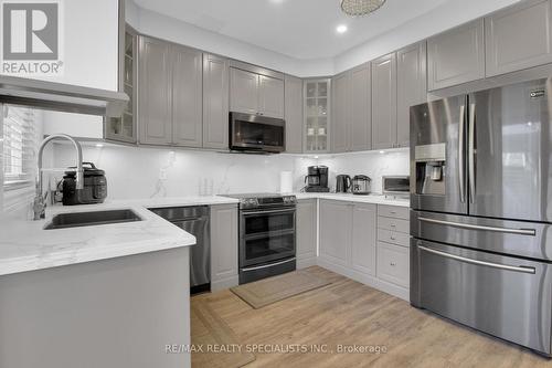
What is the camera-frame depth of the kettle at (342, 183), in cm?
365.0
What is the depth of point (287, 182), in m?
3.635
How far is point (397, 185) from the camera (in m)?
2.842
